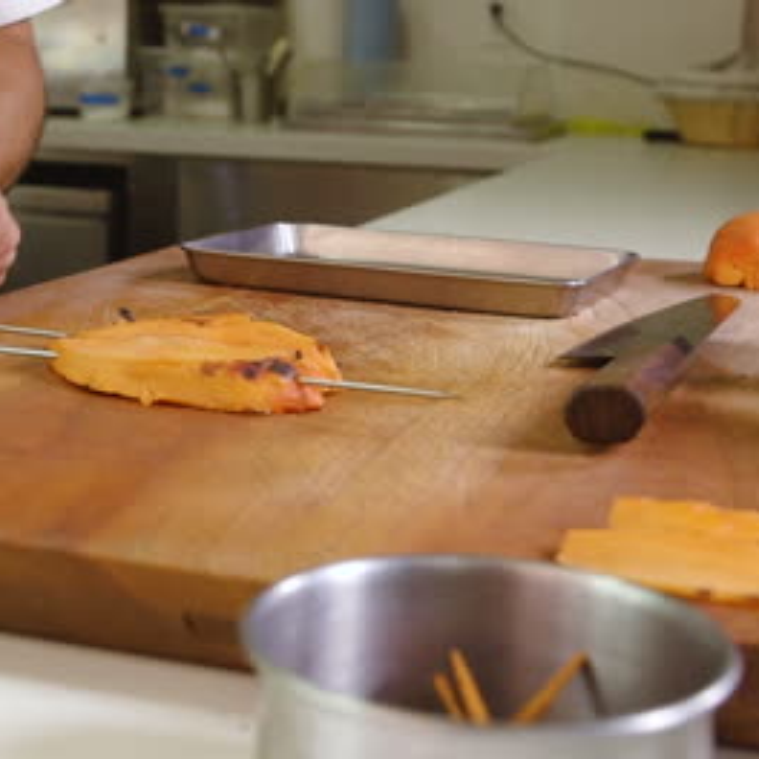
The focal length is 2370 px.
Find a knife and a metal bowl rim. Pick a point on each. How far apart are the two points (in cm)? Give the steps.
Knife: at (639, 366), depth ~ 105.0 cm
Metal bowl rim: at (544, 728), depth ~ 69.1 cm
Gap across the image ~ 14.2 cm
Depth gap = 105.0 - 69.1 = 35.9 cm
Total distance = sqrt(gap across the image**2 + depth gap**2) = sqrt(14.2**2 + 35.9**2) = 38.6 cm
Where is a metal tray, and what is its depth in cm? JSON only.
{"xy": [412, 265], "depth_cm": 138.9}
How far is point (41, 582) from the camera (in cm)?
88.6
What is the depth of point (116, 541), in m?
0.895
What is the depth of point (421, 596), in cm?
77.1
